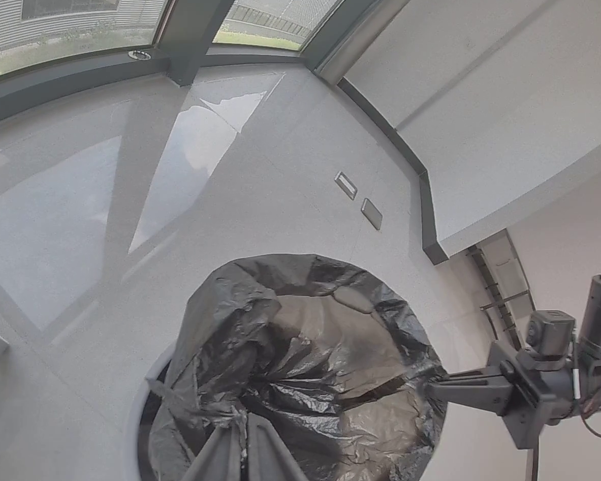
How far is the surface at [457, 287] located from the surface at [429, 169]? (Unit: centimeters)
112.2 cm
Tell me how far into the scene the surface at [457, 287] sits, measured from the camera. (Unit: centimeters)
171.4 cm
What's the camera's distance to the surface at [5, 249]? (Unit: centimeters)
25.4 cm
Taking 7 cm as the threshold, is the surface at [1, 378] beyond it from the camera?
Yes
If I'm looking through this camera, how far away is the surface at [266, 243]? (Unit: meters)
0.660 m
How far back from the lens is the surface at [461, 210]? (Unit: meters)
1.498 m
